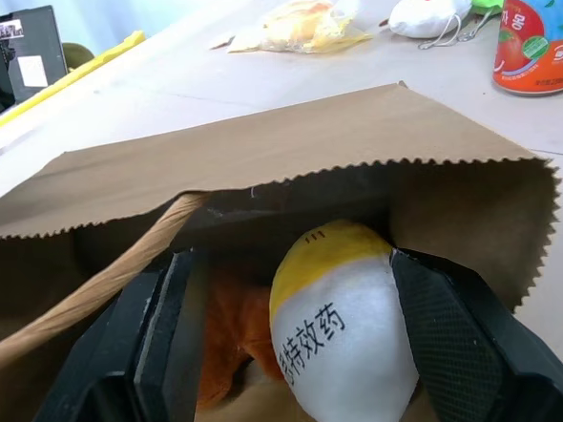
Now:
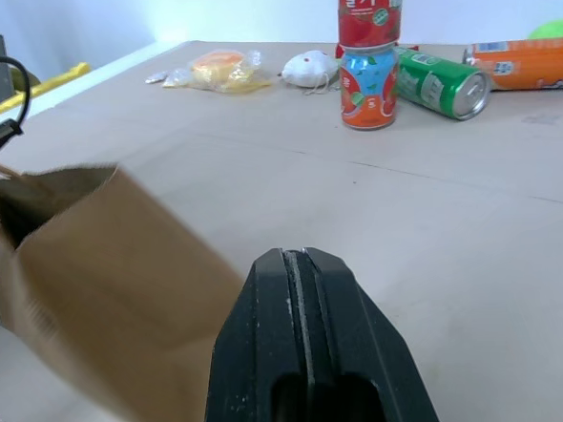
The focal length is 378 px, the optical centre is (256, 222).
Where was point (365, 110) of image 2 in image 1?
[547, 64]
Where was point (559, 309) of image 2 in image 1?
out of view
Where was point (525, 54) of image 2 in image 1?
out of view
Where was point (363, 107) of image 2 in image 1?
[542, 60]
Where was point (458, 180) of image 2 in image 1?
out of view
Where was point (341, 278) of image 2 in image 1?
on the gripper
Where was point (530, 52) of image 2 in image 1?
out of view
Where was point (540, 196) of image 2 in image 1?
out of view
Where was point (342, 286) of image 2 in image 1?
on the gripper
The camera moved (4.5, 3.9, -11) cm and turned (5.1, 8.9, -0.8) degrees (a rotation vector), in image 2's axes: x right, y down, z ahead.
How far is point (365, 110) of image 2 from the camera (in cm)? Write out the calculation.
Same point in image 1: (547, 64)
Lens distortion: small
Without the rotation = (547, 64) rotated by (-5.1, -8.9, 0.8) degrees = (458, 118)
Disparity in x = 458 − 365 = 93 px
Pixels from centre = 458 − 256 = 202 px
Depth = (focal length × move right − pixels from centre × move ahead) ÷ disparity = (378 × 4.5 − 202 × (-11)) ÷ 93 = (1701 − (-2222)) ÷ 93 = 3923 ÷ 93 = 42.2 cm
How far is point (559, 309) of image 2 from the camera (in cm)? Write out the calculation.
Same point in image 1: out of view, so can't triangulate
Depth by eye ≈ 22.4 cm
